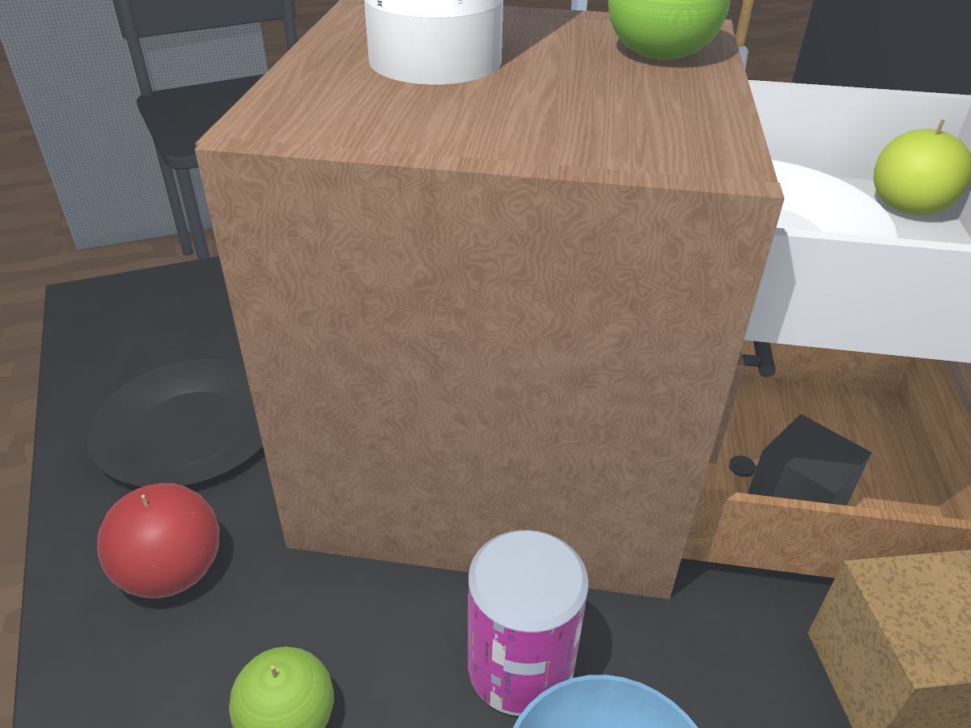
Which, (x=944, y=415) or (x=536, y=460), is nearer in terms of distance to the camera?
(x=536, y=460)

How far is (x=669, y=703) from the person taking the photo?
50.1 centimetres

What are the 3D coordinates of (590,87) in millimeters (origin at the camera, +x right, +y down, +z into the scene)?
(65, -173, 497)

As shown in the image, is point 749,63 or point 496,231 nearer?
point 496,231

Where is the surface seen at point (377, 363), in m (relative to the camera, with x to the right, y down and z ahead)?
(-0.067, 0.000, 0.495)

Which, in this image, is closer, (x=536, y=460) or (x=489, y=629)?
(x=489, y=629)

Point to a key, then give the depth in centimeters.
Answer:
(743, 466), 68.0 centimeters

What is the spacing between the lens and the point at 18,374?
1.851m

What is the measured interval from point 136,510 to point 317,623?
0.153 metres

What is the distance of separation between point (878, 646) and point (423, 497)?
30.9 cm

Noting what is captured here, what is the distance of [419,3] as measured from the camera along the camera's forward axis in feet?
1.528

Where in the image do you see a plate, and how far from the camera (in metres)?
(176, 425), 0.733 metres

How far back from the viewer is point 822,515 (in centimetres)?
56.1

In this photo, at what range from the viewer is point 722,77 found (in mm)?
515

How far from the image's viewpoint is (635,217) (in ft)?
1.331

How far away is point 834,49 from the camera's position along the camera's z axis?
1.043 m

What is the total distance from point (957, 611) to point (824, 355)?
30.0cm

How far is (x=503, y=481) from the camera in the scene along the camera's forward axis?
54.7cm

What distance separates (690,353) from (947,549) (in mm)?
275
